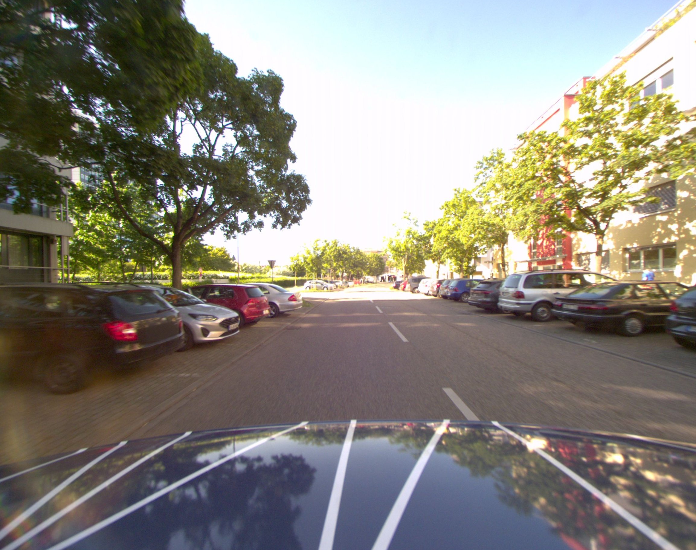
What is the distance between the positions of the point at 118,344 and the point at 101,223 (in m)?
22.8

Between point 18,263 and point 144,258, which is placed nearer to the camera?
point 18,263

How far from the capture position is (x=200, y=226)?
18.1 metres

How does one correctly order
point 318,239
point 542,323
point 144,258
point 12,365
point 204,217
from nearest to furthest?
1. point 12,365
2. point 542,323
3. point 204,217
4. point 144,258
5. point 318,239

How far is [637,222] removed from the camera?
54.9ft

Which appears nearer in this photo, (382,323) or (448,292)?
(382,323)

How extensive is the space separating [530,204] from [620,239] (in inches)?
342

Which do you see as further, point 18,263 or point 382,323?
point 18,263

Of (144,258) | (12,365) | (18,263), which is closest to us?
(12,365)

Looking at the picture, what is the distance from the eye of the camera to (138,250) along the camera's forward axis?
2194 cm

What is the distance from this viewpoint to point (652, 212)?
1602 centimetres

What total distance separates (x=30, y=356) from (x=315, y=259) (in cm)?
3146

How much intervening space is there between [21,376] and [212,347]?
277 centimetres

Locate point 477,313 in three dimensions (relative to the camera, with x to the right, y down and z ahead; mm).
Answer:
(5972, 1782, 12456)

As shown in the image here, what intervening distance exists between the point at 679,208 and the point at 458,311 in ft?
44.4

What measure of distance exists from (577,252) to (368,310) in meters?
18.6

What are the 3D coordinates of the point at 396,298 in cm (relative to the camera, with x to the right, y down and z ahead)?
(405, 197, 2244)

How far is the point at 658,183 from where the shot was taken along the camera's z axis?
15.5m

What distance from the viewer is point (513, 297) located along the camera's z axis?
9.32m

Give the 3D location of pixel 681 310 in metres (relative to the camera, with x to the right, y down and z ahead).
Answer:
(6.54, 0.69, 5.22)

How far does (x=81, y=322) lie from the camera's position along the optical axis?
3.85 m

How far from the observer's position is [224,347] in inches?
279

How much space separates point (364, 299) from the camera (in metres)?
21.9
